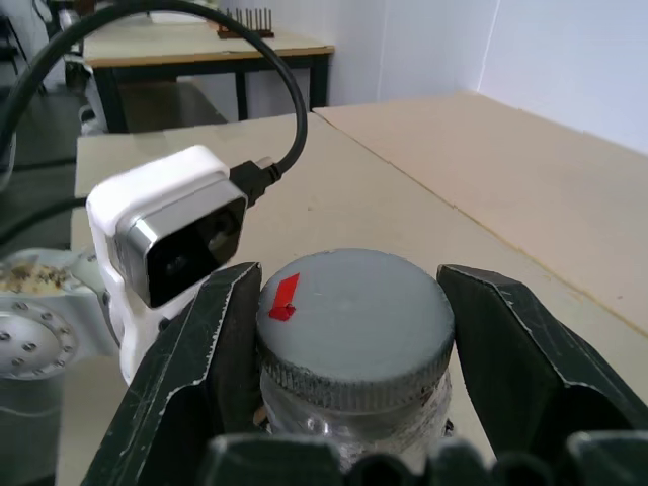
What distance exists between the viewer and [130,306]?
0.146 meters

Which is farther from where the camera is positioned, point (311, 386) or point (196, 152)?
point (196, 152)

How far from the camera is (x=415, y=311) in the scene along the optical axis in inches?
3.51

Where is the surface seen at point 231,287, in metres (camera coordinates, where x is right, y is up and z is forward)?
(-0.017, -0.009, 0.079)

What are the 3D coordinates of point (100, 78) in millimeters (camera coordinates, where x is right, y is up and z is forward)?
(-575, 437, 1047)

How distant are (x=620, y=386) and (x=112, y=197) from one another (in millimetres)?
127

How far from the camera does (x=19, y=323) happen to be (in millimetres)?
188

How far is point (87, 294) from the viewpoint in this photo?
0.189 m

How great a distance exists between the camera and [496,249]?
0.397 m

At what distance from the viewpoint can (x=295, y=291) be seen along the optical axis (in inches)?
3.79

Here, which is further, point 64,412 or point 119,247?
point 64,412

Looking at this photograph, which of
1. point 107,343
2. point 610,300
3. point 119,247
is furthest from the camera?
point 610,300

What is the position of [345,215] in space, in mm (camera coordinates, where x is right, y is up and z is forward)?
(31, 31, 445)

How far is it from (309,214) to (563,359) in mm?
389

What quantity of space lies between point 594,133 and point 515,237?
0.417 m

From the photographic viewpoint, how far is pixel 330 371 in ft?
0.249

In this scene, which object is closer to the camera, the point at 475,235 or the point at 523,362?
the point at 523,362

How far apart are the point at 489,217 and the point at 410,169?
0.141 m

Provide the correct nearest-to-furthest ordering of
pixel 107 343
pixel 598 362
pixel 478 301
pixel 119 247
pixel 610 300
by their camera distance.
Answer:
pixel 598 362
pixel 478 301
pixel 119 247
pixel 107 343
pixel 610 300

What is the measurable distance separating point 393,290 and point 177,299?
101 mm

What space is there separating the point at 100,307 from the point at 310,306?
0.147 m

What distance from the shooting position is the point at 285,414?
0.282ft

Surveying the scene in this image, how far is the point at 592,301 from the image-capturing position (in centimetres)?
33.9
